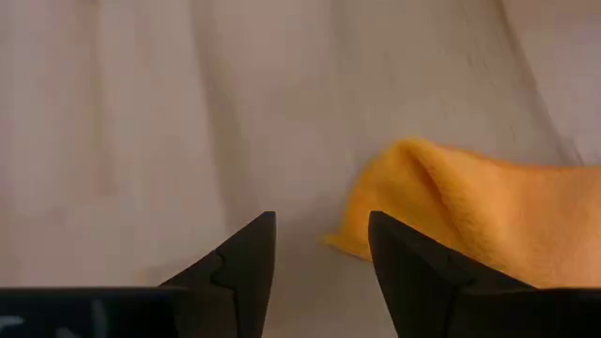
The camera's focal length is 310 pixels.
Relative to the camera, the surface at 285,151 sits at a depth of 13 centimetres.
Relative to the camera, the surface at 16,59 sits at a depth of 15 centimetres.
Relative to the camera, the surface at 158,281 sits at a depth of 13 centimetres.
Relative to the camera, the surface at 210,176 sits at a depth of 13 centimetres.
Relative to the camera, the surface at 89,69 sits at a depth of 15 centimetres.
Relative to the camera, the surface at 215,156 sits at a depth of 14 centimetres.
